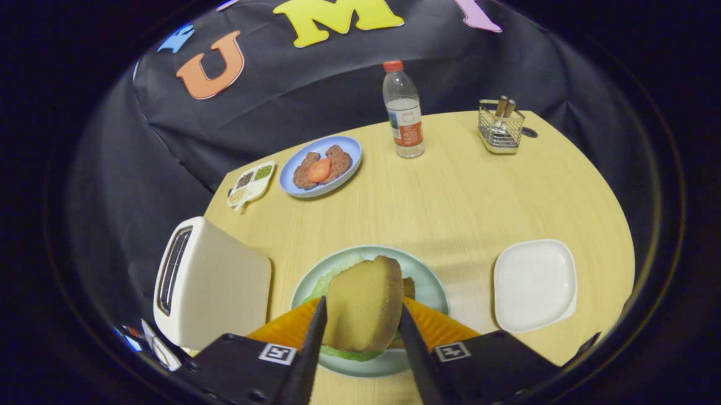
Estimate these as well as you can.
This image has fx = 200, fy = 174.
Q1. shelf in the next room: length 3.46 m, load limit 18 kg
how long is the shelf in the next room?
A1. the shelf in the next room is 3.46 m long.

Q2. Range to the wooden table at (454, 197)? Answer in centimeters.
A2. 30.6

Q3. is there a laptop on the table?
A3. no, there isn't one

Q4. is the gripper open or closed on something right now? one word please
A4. closed

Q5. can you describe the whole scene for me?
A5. a gripper is holding a piece of bread over a pale green plate with some leafy greens on it. around it on a light wood table are a white toaster, a blue plate of food, a small sectioned dish, a bottle with a red cap, a wire basket and an empty white dish. behind the table is a dark cloth with colorful letters on it.

